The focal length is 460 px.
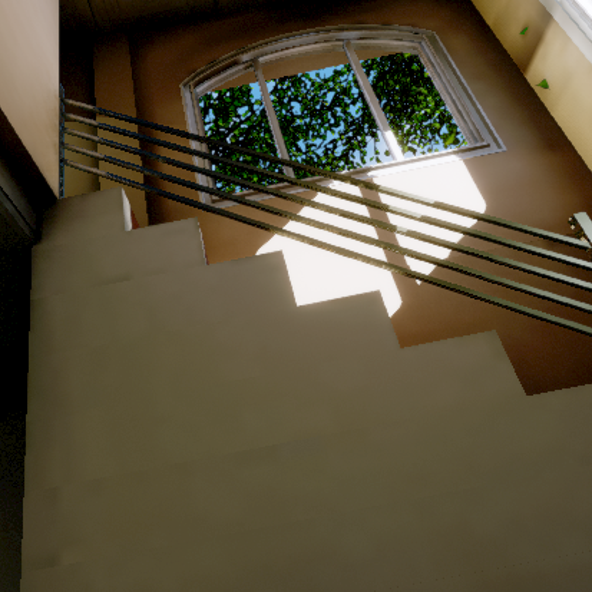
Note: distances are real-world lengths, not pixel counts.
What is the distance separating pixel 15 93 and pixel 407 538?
1846 millimetres

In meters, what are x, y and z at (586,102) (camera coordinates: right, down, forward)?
(1.71, -1.13, 3.16)

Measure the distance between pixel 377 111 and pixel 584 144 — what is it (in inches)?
51.0

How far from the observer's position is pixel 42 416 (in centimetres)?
128

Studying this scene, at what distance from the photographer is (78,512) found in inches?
45.2

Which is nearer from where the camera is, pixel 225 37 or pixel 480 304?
pixel 480 304

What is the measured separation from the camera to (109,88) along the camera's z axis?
11.8 ft

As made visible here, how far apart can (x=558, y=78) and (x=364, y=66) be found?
9373mm

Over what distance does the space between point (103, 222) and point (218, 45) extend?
284cm

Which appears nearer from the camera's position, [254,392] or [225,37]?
[254,392]

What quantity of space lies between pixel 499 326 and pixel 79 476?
2.23 m

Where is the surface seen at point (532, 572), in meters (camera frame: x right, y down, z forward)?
(0.56, 0.67, 1.13)

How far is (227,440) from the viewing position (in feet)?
4.15

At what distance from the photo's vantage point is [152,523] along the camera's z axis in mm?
1141

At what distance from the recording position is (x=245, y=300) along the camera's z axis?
151cm

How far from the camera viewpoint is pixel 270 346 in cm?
143

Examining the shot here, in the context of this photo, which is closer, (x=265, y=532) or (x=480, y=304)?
(x=265, y=532)

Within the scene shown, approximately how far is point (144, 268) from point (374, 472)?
100cm

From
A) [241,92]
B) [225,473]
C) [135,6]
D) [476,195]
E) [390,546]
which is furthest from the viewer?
[241,92]

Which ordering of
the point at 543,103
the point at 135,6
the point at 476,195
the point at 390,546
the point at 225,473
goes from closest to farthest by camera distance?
the point at 390,546 < the point at 225,473 < the point at 476,195 < the point at 543,103 < the point at 135,6

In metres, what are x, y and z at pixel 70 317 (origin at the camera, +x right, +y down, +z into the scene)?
(-0.76, 0.07, 1.46)

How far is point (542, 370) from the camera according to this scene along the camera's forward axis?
2.49 meters

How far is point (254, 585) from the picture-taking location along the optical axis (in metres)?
1.08
